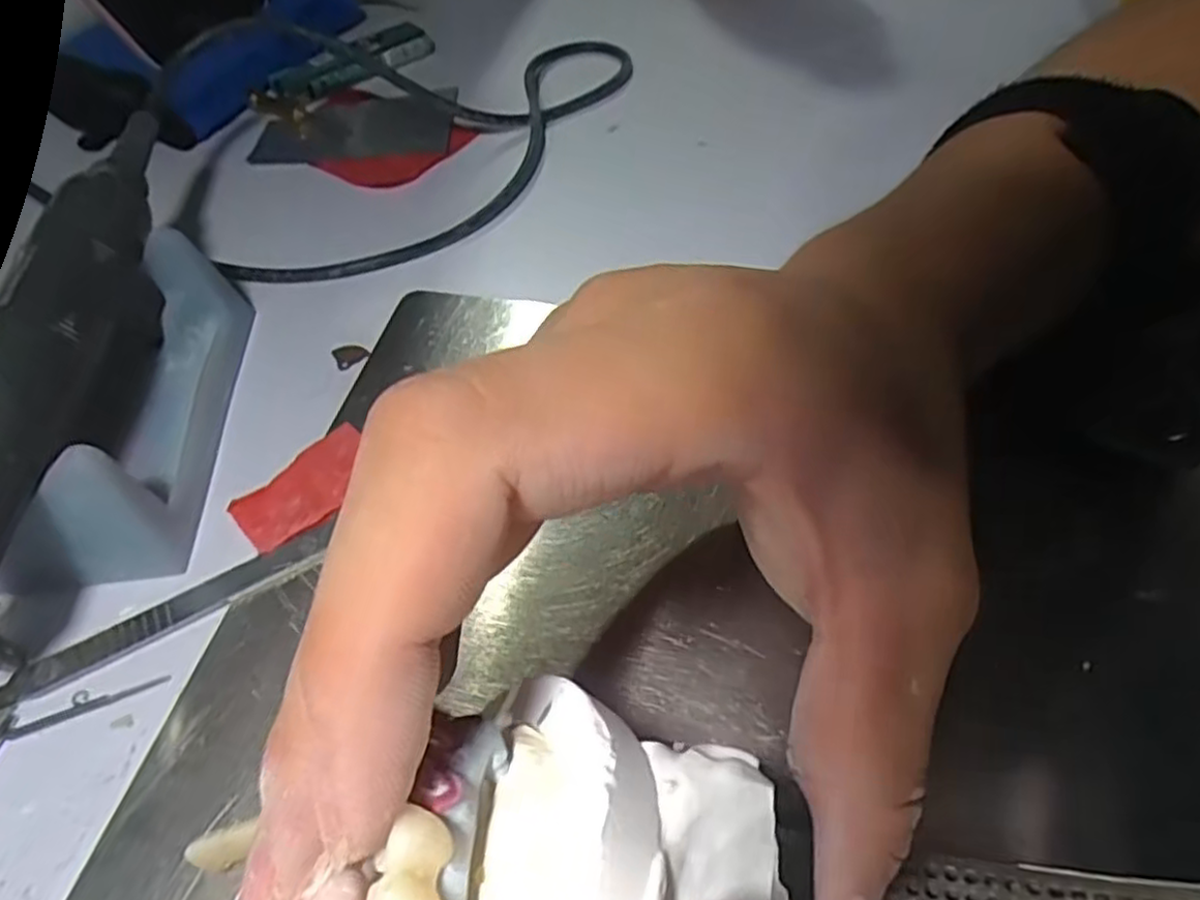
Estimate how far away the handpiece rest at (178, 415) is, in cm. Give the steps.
Opposite edges: (190, 241), (34, 587)
True span ≈ 11.3 cm
Apparent span = √((190 − 34)² + (587 − 241)²) = 380 px
Focal length ≈ 730 px
Distance from the camera = focal length × true span / apparent span = 730 × 11.3 / 380 = 21.7 cm
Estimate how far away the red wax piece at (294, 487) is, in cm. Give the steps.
Opposite edges: (235, 522), (360, 433)
True span ≈ 4.6 cm
Apparent span = √((360 − 235)² + (522 − 433)²) = 153 px
Distance from the camera = focal length × true span / apparent span = 730 × 4.6 / 153 = 21.9 cm
